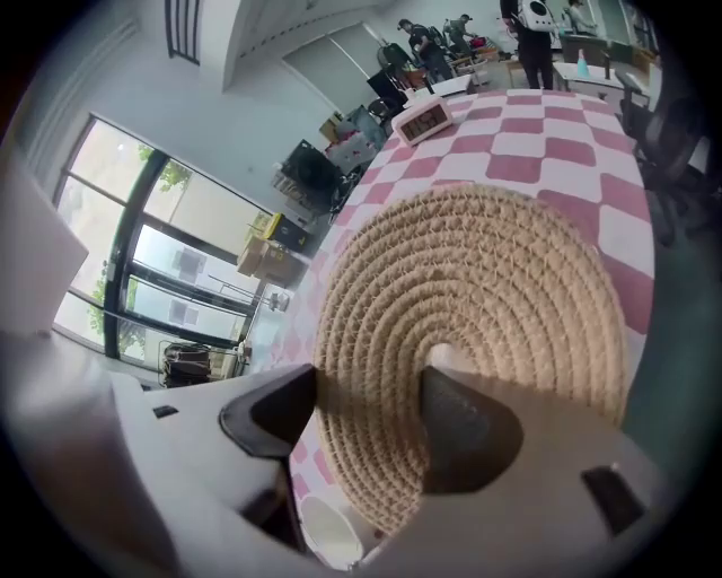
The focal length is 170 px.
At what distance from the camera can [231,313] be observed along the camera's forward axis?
8.244ft

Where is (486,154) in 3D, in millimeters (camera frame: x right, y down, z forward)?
(200, -217, 209)

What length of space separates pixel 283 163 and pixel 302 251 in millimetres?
1187

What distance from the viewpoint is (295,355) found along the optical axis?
349 millimetres

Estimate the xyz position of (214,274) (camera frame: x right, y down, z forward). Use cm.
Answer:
(-246.7, -13.7, 220.0)

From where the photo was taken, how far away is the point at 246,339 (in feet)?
8.659

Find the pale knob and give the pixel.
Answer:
(443, 357)

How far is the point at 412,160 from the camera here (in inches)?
12.84

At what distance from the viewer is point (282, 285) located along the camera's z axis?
2236mm

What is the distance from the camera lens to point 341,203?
1832mm

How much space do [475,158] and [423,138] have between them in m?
0.176

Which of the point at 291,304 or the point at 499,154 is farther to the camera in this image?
the point at 291,304

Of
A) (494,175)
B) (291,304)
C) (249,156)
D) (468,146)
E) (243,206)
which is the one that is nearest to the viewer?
(494,175)

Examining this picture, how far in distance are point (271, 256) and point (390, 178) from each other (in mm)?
2131

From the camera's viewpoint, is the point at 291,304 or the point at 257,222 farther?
the point at 257,222

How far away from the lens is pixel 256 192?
2115mm

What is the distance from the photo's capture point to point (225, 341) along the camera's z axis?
97.31 inches

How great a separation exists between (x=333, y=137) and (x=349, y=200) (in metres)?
3.227
